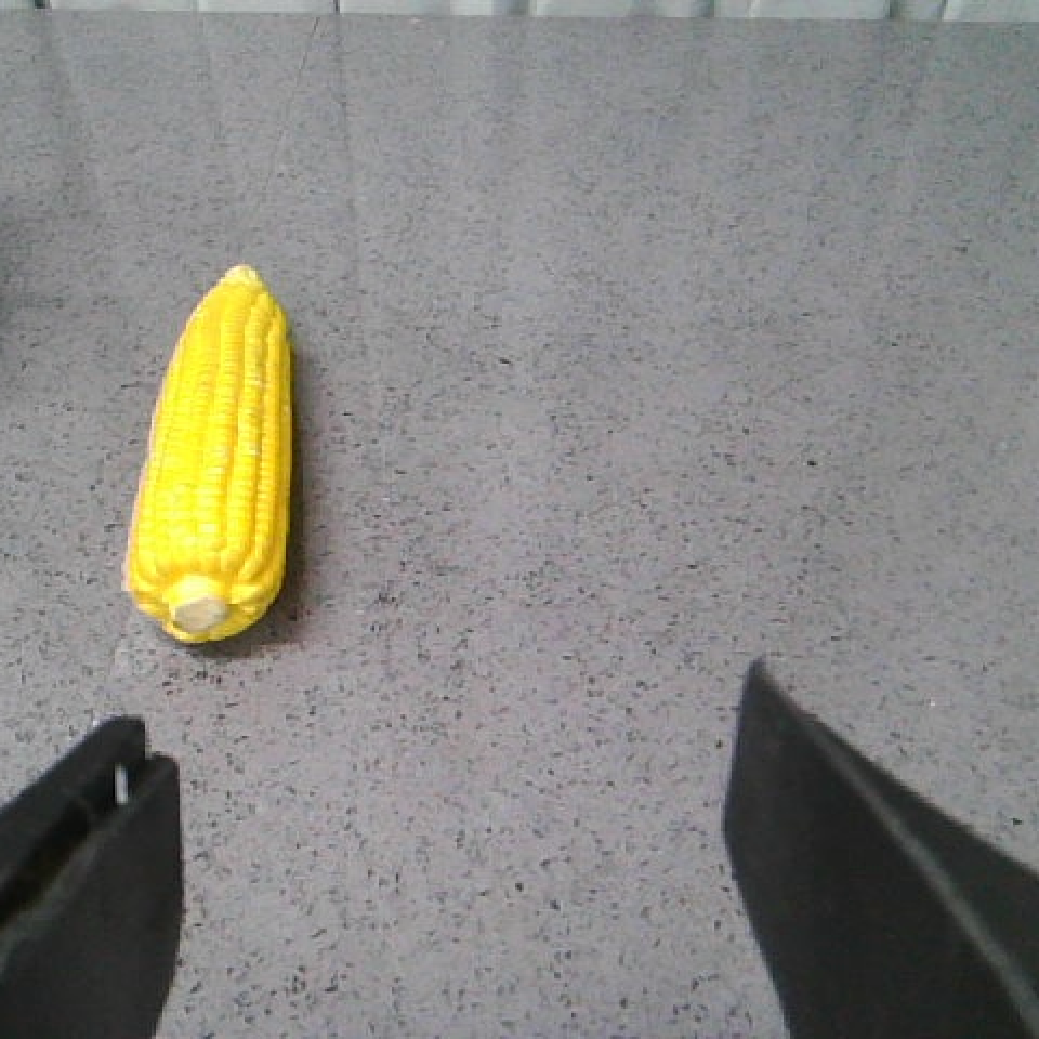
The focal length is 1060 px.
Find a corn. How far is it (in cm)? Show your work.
Location: (219, 455)
Endpoints: (150, 445), (293, 466)
Size in the image = sqrt((293 - 150)^2 + (466 - 445)^2) = 145 px
Real size ≈ 4.7 cm
Distance = focal length * real size / size in the image = 1060 * 4.7 / 145 = 34.4 cm
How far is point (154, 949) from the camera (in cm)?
10.8
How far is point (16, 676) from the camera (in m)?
0.334
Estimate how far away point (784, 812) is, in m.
0.099
